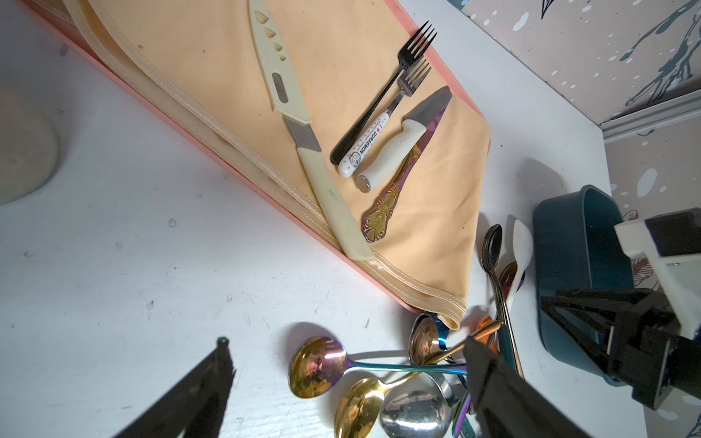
<question>Exercise: find the lateral displacement from the fingertips to the white fork handle at (354,157).</question>
<answer>0.005 metres to the right</answer>
<question>How far forward of the tool tip is the white-handled knife at (278,72), along the tool axis?
A. 0.426 metres B. 0.268 metres C. 0.677 metres D. 0.169 metres</question>
<answer>D</answer>
<question>Vertically, in the tool's frame, how far is it from the tool tip's line to the white-handled knife at (278,72)?
A. 0.094 metres down B. 0.094 metres up</question>
<answer>B</answer>
<question>Sideways adjustment for the white-handled knife at (278,72)?
A. 0.058 metres to the right B. 0.058 metres to the left</question>
<answer>B</answer>
<question>tcp to the white fork handle at (354,157) along the approach axis, how far
A. 0.316 metres B. 0.155 metres C. 0.450 metres D. 0.221 metres</question>
<answer>B</answer>
